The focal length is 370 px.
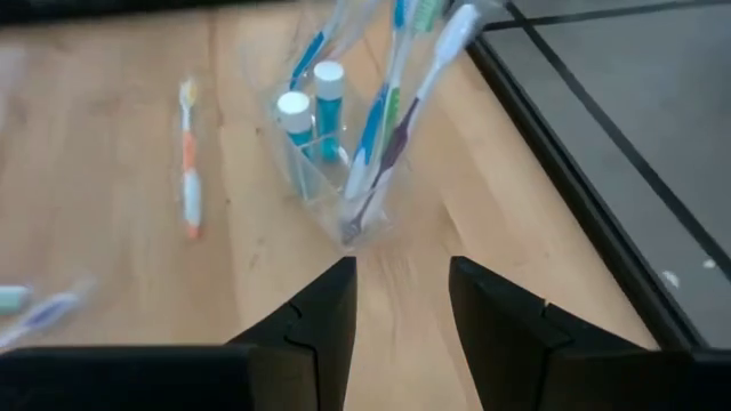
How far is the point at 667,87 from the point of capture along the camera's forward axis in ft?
5.792

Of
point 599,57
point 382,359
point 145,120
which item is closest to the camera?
point 382,359

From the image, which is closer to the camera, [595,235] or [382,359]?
[382,359]

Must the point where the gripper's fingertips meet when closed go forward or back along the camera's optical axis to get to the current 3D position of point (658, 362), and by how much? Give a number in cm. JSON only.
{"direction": "back", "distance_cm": 7.0}

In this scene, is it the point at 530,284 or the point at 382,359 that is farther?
the point at 530,284

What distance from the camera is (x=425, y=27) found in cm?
22.1

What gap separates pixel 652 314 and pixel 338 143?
0.951ft

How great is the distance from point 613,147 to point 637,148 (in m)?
0.105

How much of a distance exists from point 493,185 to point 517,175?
3.0 cm

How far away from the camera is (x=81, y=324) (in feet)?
0.860

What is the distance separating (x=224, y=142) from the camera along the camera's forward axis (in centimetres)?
35.7

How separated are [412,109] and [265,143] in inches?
7.89

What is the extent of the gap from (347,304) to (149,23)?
1.685ft

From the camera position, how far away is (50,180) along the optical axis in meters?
0.323

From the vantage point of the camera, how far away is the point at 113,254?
0.291 m

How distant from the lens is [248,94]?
1.292ft

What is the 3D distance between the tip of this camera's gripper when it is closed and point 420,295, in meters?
0.190

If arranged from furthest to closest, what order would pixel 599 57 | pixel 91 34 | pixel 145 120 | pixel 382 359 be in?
pixel 599 57
pixel 91 34
pixel 145 120
pixel 382 359

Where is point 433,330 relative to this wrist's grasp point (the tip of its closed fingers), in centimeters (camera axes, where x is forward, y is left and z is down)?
(16.7, -3.9, 7.3)

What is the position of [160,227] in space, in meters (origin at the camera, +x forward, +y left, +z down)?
(0.306, 0.172, 0.016)

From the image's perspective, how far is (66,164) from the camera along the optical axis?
332 millimetres

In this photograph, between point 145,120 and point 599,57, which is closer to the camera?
point 145,120

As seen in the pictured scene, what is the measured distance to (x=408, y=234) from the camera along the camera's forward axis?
317 mm

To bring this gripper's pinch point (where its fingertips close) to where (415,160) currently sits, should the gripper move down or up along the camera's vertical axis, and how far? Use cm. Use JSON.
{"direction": "up", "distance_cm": 6.5}

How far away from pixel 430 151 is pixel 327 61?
139 millimetres

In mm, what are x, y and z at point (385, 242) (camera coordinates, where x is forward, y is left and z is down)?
(312, -16, 29)

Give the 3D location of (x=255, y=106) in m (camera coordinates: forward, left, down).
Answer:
(0.384, 0.116, -0.106)
